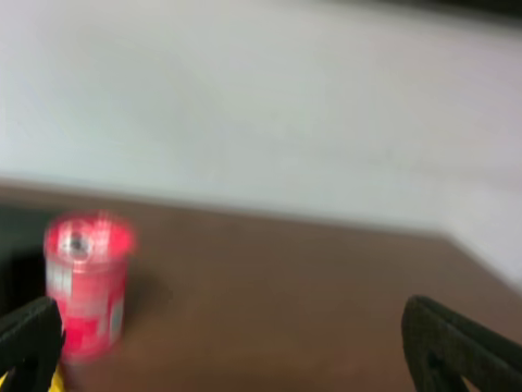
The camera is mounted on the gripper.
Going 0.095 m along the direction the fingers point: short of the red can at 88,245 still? yes
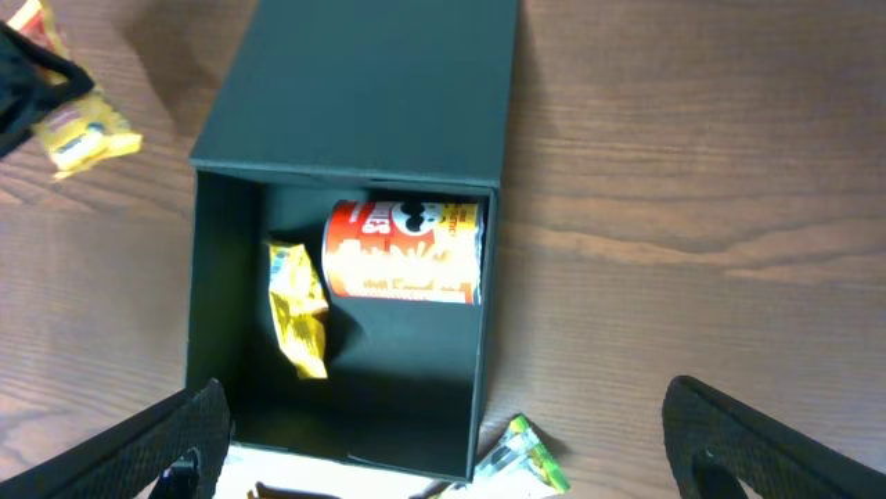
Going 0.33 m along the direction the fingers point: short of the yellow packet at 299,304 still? no
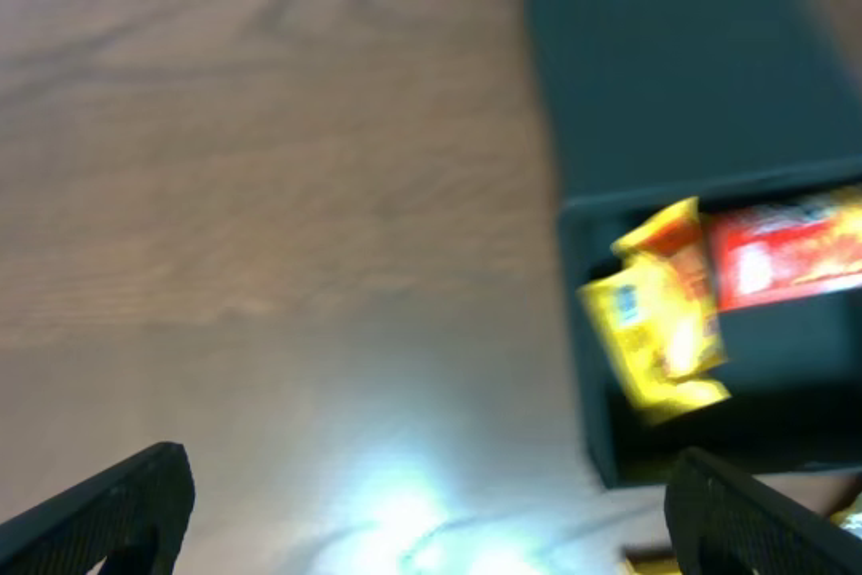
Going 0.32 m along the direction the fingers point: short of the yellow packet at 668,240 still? no
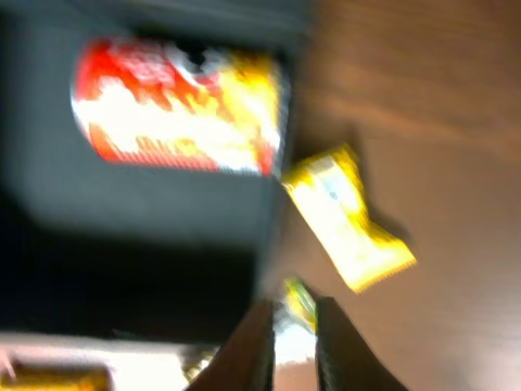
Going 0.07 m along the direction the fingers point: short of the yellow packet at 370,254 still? yes
